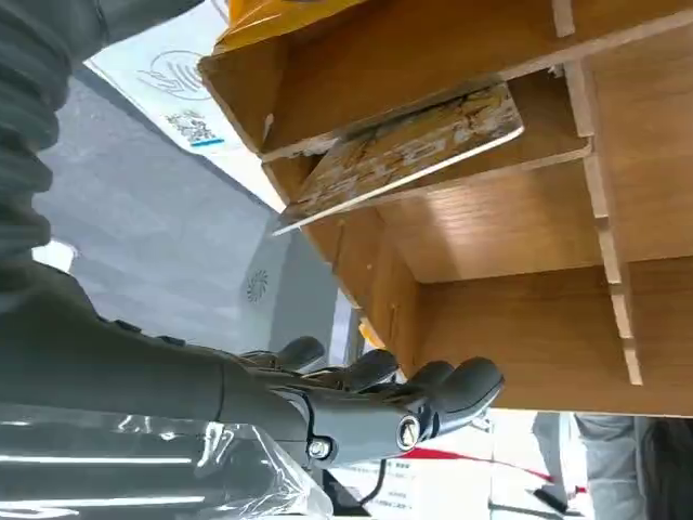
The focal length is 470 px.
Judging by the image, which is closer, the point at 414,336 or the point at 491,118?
the point at 491,118

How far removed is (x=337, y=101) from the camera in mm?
140

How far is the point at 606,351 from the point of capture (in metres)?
0.177

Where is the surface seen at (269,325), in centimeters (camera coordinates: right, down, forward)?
(-18.5, 15.8, 113.7)

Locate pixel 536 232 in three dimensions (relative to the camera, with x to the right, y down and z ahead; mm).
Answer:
(79, -11, 191)

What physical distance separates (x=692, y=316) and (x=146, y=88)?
9.23 inches

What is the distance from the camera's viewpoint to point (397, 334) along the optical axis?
213 mm

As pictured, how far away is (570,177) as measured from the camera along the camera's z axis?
16.8cm

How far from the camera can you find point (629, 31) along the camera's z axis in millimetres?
93

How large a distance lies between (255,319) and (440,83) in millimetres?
1125

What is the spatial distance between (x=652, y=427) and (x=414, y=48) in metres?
0.692

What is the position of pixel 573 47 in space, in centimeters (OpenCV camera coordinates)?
(4.9, -4.6, 9.8)

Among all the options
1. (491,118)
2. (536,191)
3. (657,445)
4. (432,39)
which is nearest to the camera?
(491,118)

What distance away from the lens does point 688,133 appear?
14.5 cm

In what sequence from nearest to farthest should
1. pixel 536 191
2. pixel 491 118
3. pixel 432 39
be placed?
1. pixel 491 118
2. pixel 432 39
3. pixel 536 191

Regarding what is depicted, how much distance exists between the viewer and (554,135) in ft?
0.390

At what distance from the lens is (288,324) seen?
3.813 feet

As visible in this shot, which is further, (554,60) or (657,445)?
(657,445)

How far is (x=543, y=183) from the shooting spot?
0.173 meters

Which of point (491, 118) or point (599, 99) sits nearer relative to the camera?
point (491, 118)

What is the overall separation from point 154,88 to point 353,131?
113 millimetres

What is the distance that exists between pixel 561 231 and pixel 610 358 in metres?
0.052

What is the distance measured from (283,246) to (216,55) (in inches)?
41.24
